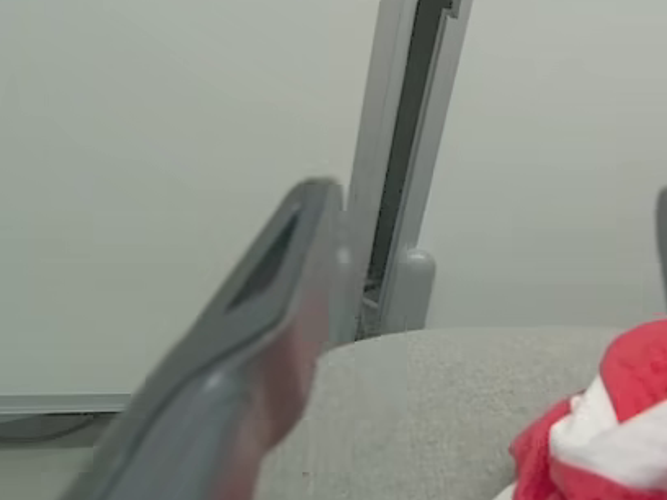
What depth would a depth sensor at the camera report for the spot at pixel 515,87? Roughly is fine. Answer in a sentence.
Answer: The spot at pixel 515,87 sits about 69 centimeters away.
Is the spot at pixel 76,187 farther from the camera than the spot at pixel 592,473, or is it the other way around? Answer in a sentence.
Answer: The spot at pixel 76,187 is further away.
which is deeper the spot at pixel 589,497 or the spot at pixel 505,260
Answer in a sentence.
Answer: That's the spot at pixel 505,260.
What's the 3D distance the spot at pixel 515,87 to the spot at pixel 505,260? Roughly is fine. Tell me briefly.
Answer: Somewhere around 18 centimeters.
